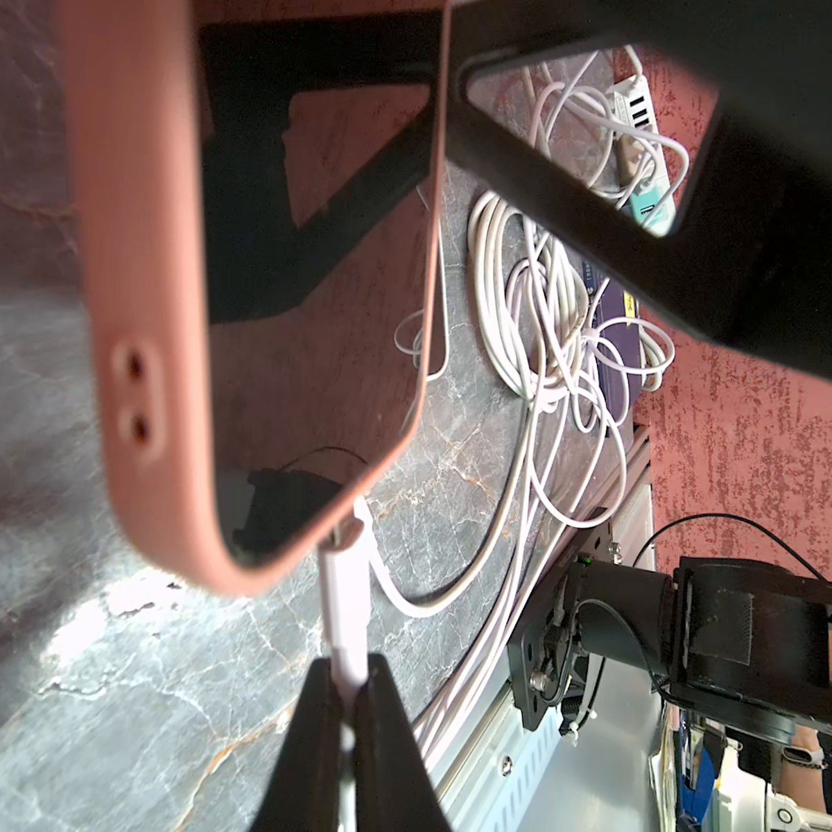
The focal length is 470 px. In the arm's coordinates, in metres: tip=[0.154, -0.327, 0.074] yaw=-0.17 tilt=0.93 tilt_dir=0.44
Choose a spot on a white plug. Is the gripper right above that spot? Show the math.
White plug: pixel (344, 611)
Going straight down, the gripper lands at: (187, 596)
Offset right in the picture ≈ -0.012 m (measured in the arm's xy plane; from this camera angle, the point appears right of the landing spot)
Offset up in the picture ≈ 0.019 m (measured in the arm's xy plane; from this camera angle, the point appears below the landing spot)
Picture right, in the arm's axes = (cos(yaw), sin(yaw)) = (cos(-0.17), sin(-0.17)) = (0.986, -0.169)
Picture up, in the arm's axes = (-sin(yaw), cos(yaw)) = (0.169, 0.986)
Move = offset right · picture right + offset up · picture up = -0.012 · (0.986, -0.169) + 0.019 · (0.169, 0.986) = (-0.009, 0.021) m
Target = tip + move = (0.154, -0.327) + (-0.009, 0.021) = (0.145, -0.306) m
Length of the move = √((-0.009)² + 0.021²) = 0.023 m
Lined up (within 0.02 m)? 0.023 ≥ 0.02, so no
